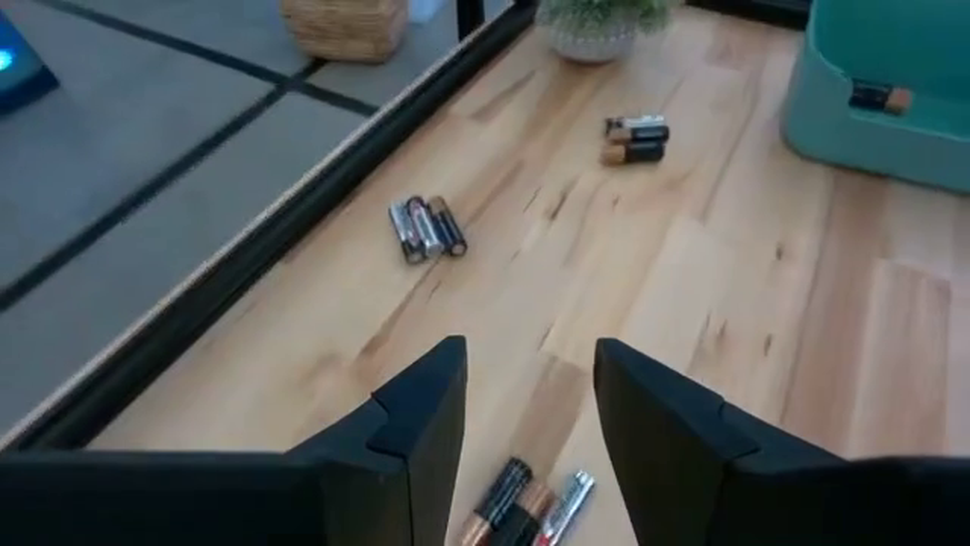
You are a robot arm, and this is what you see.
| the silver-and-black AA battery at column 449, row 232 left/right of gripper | left |
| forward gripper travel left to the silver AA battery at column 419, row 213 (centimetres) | 25 |
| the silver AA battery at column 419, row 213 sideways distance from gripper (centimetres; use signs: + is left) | 6 |
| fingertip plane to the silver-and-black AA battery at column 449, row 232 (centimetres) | 23 |
